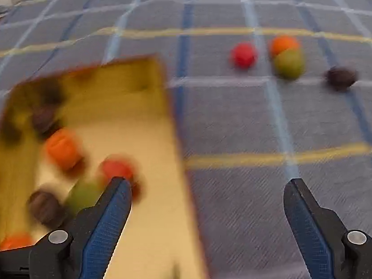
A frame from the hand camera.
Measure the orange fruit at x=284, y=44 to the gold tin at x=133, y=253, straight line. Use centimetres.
It's about 28.5 centimetres.
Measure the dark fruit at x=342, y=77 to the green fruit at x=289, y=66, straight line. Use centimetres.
It's about 6.8 centimetres.
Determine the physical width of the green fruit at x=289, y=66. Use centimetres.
3.8 centimetres
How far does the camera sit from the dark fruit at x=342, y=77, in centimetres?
Looks like 30.0 centimetres.
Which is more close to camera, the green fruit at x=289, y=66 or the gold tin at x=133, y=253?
The gold tin, I think.
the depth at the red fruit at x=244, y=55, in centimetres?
Around 32.5 centimetres.
